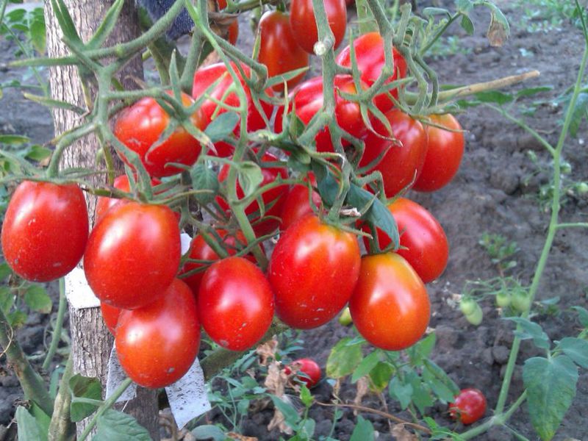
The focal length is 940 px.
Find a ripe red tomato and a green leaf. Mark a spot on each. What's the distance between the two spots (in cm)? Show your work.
Ripe red tomato: at (313, 273), depth: about 51.3 cm
Green leaf: at (375, 212), depth: about 51.3 cm
Offset in the image plane: about 4.7 cm
Depth offset = 51.3 - 51.3 = 0.0 cm
Straight-line distance = sqrt(offset in the image plane^2 + depth offset^2) = sqrt(4.7^2 + 0.0^2) = 4.7 cm
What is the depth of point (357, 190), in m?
0.51
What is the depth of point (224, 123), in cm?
46.9
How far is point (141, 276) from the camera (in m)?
0.48
